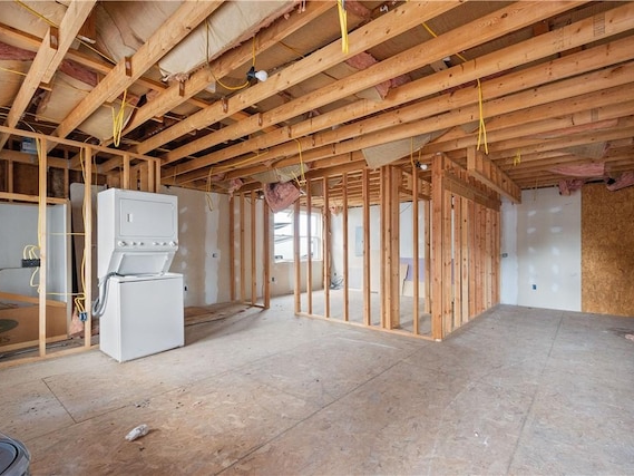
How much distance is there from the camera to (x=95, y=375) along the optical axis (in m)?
3.11

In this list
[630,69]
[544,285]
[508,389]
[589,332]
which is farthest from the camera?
[544,285]

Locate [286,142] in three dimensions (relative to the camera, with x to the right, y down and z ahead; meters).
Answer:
(-0.35, -1.15, 3.97)

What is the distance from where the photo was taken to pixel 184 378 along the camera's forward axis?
3.00 m

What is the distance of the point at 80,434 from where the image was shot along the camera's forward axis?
2160 mm

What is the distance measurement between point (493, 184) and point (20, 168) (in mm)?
6461

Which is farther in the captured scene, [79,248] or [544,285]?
[544,285]

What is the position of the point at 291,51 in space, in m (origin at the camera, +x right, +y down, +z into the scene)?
(-0.16, -1.21, 2.15)

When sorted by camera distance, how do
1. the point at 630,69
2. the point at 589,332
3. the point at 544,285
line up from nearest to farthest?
the point at 630,69
the point at 589,332
the point at 544,285

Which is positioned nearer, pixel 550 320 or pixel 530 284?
pixel 550 320

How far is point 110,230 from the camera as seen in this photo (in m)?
3.50

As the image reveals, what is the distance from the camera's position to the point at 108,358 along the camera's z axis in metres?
3.57

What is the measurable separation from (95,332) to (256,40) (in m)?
4.31

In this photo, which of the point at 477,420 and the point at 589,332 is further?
the point at 589,332

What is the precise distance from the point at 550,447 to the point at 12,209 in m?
5.69

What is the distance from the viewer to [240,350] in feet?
12.3

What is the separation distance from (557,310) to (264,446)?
5.93 metres

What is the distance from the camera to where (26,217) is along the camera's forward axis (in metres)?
4.16

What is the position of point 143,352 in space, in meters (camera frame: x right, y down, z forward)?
(-1.84, 1.22, 3.57)

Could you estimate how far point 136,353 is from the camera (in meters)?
3.52

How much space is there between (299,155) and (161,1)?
269 cm

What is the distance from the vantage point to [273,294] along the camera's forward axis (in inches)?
296

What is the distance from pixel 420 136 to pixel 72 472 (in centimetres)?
367
